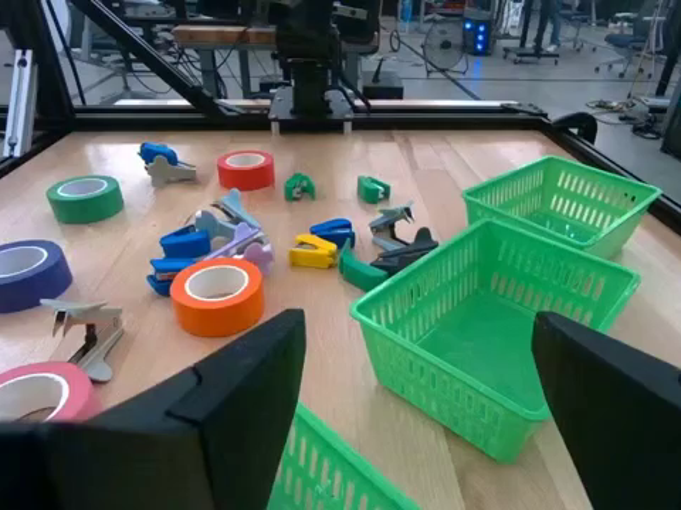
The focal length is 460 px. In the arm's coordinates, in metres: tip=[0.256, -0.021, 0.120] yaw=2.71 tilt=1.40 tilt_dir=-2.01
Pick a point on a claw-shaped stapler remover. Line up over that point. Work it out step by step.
Claw-shaped stapler remover: pixel (97, 316)
Going straight down, the gripper lands: below the picture
Gap right in the picture ≈ -0.182 m
Gap up in the picture ≈ 0.136 m
Picture right, in the arm's axes = (cos(yaw), sin(yaw)) = (cos(2.71), sin(2.71)) = (-0.908, 0.418)
Picture up, in the arm's axes = (-sin(yaw), cos(yaw)) = (-0.418, -0.908)
Move = gap right · picture right + gap up · picture up = -0.182 · (-0.908, 0.418) + 0.136 · (-0.418, -0.908) = (0.108, -0.200) m
Goal = tip + move = (0.256, -0.021) + (0.108, -0.200) = (0.364, -0.221) m
Distance to move = √(0.108² + (-0.200)²) = 0.227 m
Lined up to begin with (within 0.02 m)? 0.227 ≥ 0.02, so no
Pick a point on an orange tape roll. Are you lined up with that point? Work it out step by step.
Orange tape roll: pixel (217, 288)
Going straight down, the gripper lands: below the picture
Gap right in the picture ≈ -0.128 m
Gap up in the picture ≈ 0.192 m
Picture right, in the arm's axes = (cos(yaw), sin(yaw)) = (cos(2.71), sin(2.71)) = (-0.908, 0.418)
Picture up, in the arm's axes = (-sin(yaw), cos(yaw)) = (-0.418, -0.908)
Move = gap right · picture right + gap up · picture up = -0.128 · (-0.908, 0.418) + 0.192 · (-0.418, -0.908) = (0.036, -0.228) m
Goal = tip + move = (0.256, -0.021) + (0.036, -0.228) = (0.292, -0.249) m
Distance to move = √(0.036² + (-0.228)²) = 0.231 m
Lined up (within 0.02 m)? 0.231 ≥ 0.02, so no
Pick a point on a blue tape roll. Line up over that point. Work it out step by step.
Blue tape roll: pixel (19, 274)
Going straight down, the gripper lands: below the picture
Gap right in the picture ≈ -0.261 m
Gap up in the picture ≈ 0.182 m
Picture right, in the arm's axes = (cos(yaw), sin(yaw)) = (cos(2.71), sin(2.71)) = (-0.908, 0.418)
Picture up, in the arm's axes = (-sin(yaw), cos(yaw)) = (-0.418, -0.908)
Move = gap right · picture right + gap up · picture up = -0.261 · (-0.908, 0.418) + 0.182 · (-0.418, -0.908) = (0.161, -0.274) m
Goal = tip + move = (0.256, -0.021) + (0.161, -0.274) = (0.417, -0.295) m
Distance to move = √(0.161² + (-0.274)²) = 0.318 m
Lined up to begin with (within 0.02 m)? 0.318 ≥ 0.02, so no
